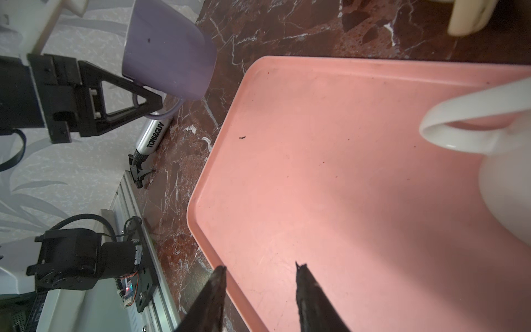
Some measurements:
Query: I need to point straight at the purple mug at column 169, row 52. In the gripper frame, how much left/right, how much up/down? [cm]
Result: left: 8.6 cm / up: 10.0 cm
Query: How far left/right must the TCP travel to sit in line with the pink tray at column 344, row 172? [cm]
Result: right: 8.2 cm
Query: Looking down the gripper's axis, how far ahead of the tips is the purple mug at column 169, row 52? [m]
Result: 0.153 m
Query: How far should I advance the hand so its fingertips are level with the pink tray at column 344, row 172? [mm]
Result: 91 mm
